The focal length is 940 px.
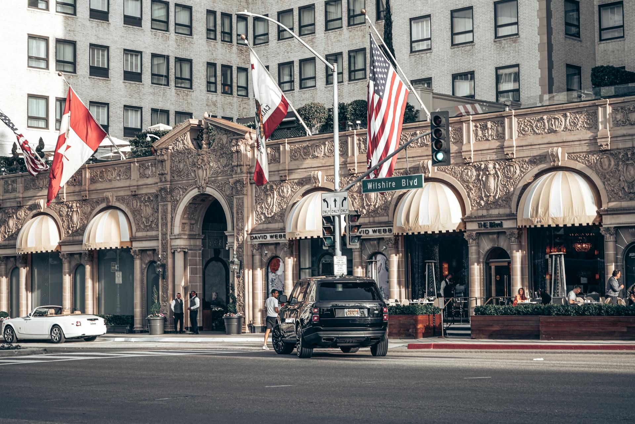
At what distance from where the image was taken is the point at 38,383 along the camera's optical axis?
1708 cm

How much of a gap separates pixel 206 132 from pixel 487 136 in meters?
13.2

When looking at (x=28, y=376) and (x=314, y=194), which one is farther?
(x=314, y=194)

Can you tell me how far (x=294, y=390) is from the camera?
48.5ft

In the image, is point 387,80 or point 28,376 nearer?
point 28,376

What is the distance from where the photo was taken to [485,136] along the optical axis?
32.0m

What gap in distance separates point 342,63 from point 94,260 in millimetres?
19084

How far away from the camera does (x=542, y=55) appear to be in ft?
147

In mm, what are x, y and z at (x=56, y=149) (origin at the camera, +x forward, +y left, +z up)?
(40125, 11163, 2679)

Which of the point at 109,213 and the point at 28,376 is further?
the point at 109,213

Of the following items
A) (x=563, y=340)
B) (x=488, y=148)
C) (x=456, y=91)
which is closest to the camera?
(x=563, y=340)

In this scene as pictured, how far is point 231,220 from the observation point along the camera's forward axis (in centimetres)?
3881

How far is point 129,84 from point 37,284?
16080 mm

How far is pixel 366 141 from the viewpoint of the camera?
3484 cm

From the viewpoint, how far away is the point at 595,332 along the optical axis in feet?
84.8

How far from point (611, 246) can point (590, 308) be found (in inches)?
152

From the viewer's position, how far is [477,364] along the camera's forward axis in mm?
19188

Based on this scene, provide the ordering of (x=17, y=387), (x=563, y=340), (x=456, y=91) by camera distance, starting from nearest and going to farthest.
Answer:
1. (x=17, y=387)
2. (x=563, y=340)
3. (x=456, y=91)

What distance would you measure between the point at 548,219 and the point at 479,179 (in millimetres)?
3242

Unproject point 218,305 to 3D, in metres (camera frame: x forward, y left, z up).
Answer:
(41.88, 4.40, -4.17)

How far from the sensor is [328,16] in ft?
181

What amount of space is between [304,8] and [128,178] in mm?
18849

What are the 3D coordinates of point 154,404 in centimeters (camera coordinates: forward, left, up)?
(1348, 233, -276)
